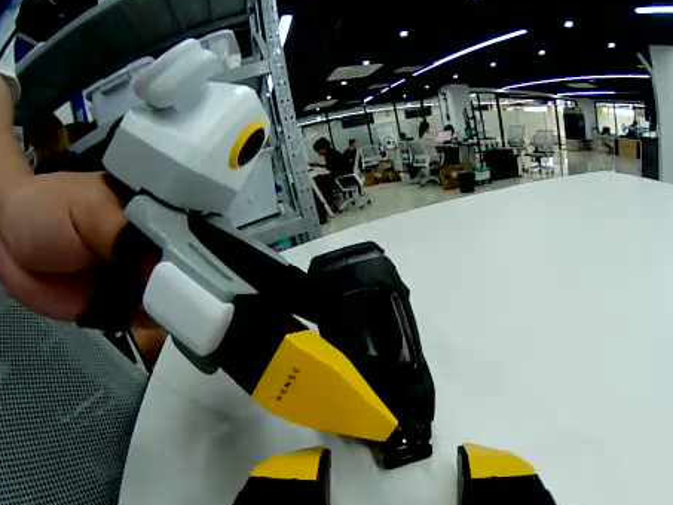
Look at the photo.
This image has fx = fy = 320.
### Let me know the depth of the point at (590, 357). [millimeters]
137 mm

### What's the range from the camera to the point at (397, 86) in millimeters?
5687 mm

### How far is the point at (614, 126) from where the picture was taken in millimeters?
4166 mm

